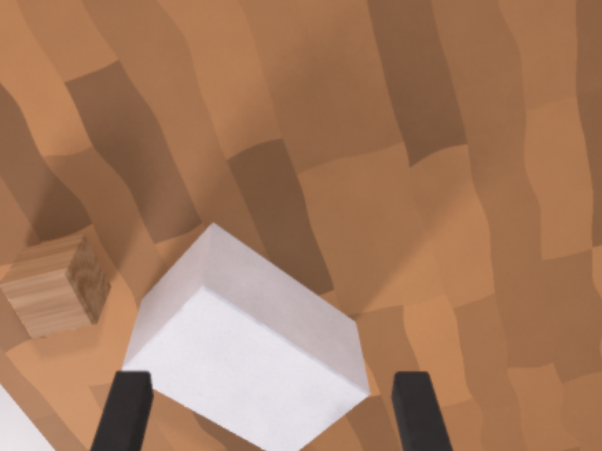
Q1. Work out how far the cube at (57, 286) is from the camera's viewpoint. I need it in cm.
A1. 20.6

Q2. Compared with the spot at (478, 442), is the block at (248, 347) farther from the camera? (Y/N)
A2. N

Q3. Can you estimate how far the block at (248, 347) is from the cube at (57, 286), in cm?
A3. 7.1

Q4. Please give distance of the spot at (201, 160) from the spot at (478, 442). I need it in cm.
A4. 19.9

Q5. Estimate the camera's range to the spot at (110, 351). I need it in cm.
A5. 25.6

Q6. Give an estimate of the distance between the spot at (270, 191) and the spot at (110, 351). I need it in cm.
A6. 10.4

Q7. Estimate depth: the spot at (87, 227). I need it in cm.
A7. 22.4

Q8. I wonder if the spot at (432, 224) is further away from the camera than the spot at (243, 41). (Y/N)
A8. Y

